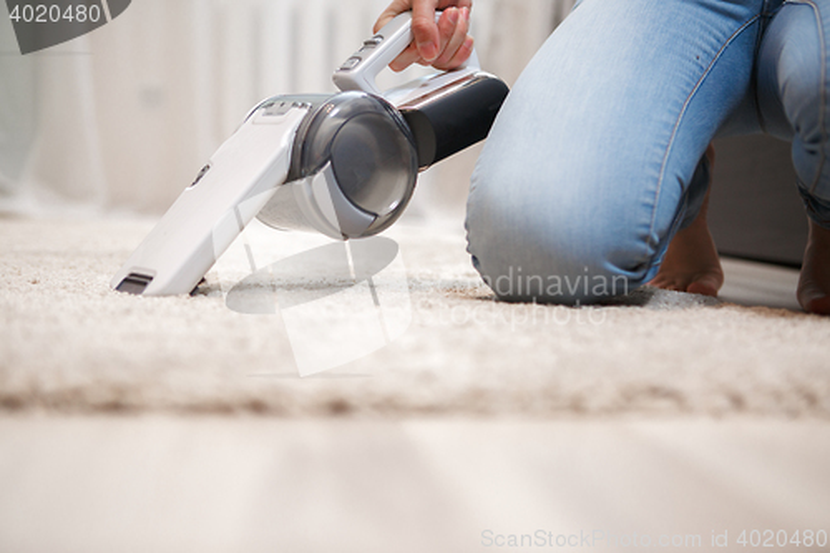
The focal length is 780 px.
Input: Distance of the handheld vacuum cleaner near (317, 163) from the lens? No need to be exact.
Output: ~72 centimetres
Input: how far away is the point at (452, 73) from the camera in this shot
No need to be exact.
Output: ~86 centimetres
Input: What's the camera depth reading for the point at (824, 132)? No need to be exact.
Output: ~65 centimetres
Input: What's the distance to the point at (653, 32) from the camera position? No need to be exact.
Output: ~75 centimetres
Input: Find the distance between the point at (379, 148) and the camera. No need to be exact.
Output: ~76 centimetres
Input: Give an estimate of the distance between the handheld vacuum cleaner near (317, 163) and the point at (452, 73). No need to be exact.
Output: ~23 centimetres
